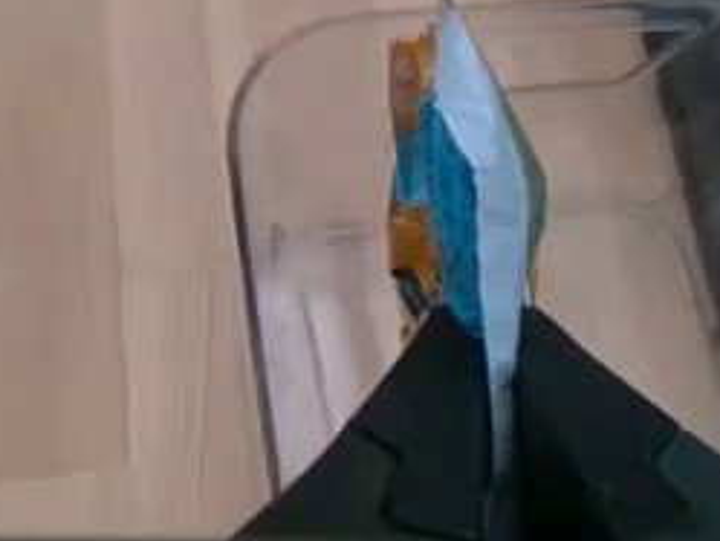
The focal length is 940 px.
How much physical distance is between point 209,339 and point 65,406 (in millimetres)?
46

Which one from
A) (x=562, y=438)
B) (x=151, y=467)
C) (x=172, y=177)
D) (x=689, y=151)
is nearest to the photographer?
(x=562, y=438)

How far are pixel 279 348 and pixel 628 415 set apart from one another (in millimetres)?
222

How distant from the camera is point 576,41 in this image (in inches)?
13.73

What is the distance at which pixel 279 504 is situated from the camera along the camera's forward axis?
6.5cm

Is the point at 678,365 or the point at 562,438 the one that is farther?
the point at 678,365

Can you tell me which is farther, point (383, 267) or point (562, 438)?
point (383, 267)

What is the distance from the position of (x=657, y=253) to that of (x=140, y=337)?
179mm

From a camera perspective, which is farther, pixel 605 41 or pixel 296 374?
pixel 605 41

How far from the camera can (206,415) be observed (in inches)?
11.21

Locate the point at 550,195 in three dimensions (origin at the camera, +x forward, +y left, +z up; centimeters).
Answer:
(32.8, -6.8, 2.7)

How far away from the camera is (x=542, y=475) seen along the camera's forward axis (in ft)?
0.266

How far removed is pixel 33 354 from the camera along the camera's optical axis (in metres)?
0.281

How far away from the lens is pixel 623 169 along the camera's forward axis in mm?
337

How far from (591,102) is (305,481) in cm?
29.9

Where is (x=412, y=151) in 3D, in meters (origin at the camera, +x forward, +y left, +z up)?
(0.111, -0.006, 0.014)

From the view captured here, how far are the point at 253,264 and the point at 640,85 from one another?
16.5 centimetres

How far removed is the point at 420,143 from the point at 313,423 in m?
0.191

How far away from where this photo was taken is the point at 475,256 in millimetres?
98

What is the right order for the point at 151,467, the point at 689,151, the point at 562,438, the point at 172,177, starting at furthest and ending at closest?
the point at 689,151 > the point at 172,177 > the point at 151,467 > the point at 562,438

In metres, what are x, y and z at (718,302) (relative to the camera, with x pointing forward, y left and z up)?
(0.323, -0.126, -0.011)

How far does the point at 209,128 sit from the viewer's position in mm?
313

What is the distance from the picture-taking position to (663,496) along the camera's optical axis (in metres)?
0.065
